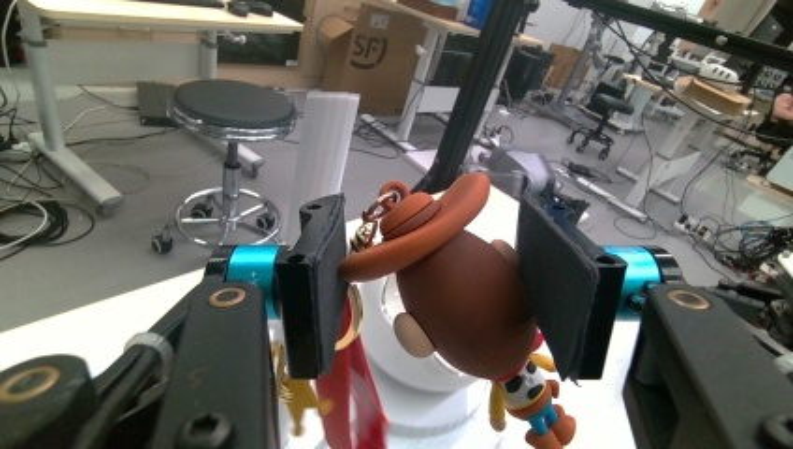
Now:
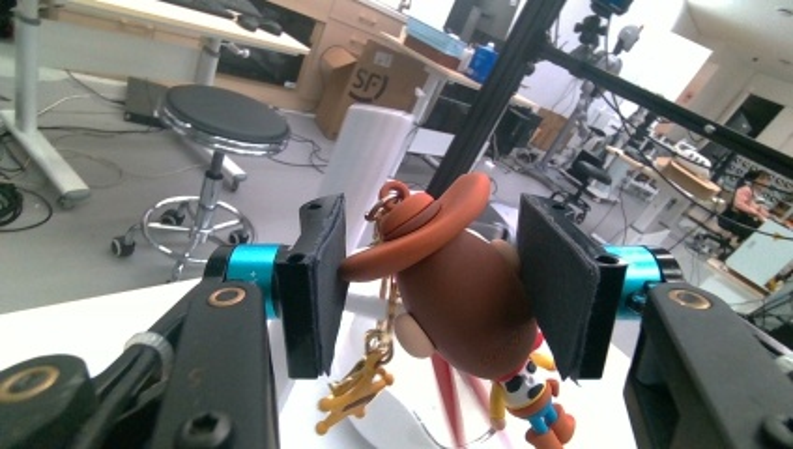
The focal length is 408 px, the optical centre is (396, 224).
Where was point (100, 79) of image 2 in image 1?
[111, 89]
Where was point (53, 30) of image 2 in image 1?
[59, 49]
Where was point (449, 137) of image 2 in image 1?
[456, 91]
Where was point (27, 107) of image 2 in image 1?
[52, 127]
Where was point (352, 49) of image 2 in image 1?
[347, 16]
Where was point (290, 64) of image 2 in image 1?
[288, 42]
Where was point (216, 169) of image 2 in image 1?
[232, 159]
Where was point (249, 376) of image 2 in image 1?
on the gripper
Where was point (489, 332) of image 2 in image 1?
moved
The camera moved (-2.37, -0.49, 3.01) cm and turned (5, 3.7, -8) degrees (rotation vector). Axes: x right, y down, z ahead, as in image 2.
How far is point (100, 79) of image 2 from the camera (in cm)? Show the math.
Match in image 1: (111, 89)
Lens distortion: small
With the camera's turn undone = (111, 89) rotated by (-5, -3.7, 8) degrees = (99, 82)
Parallax in y = 82 - 79 = 3 px, too small to triangulate
Depth ≈ 197.8 cm
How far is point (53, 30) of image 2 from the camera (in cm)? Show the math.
Match in image 1: (59, 49)
Lens distortion: small
With the camera's turn undone = (59, 49) rotated by (-5, -3.7, 8) degrees = (53, 34)
Parallax in y = 34 - 30 = 4 px, too small to triangulate
Depth ≈ 128.8 cm
